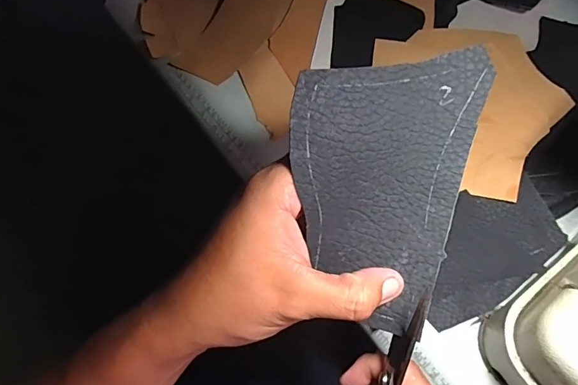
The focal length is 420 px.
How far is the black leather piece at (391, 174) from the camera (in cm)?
23.4
